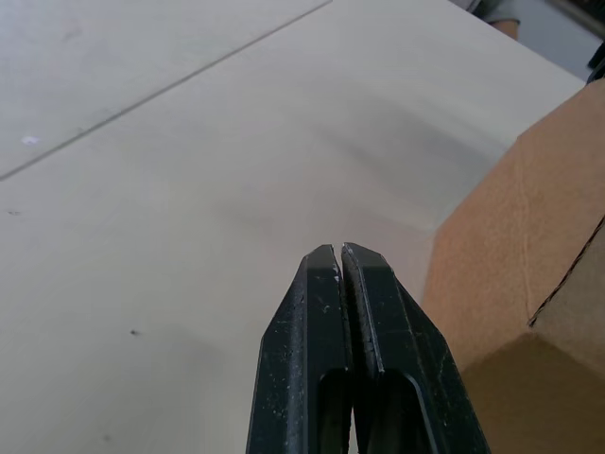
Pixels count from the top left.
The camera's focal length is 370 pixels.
What's the z-distance of point column 395, row 300 from the camera? -> It's about 69 mm away.
Let me know the depth of point column 583, row 130. -> It's about 121 mm away.
Which one is farther, camera-wise: point column 415, row 263 or point column 184, row 217? -> Point column 415, row 263 is the farther one.
What depth would a depth sensor at the camera report for point column 253, row 213? -> Roughly 164 mm.
Please identify which of point column 504, row 211 and point column 267, row 27 is nearest the camera. -> It's point column 504, row 211.
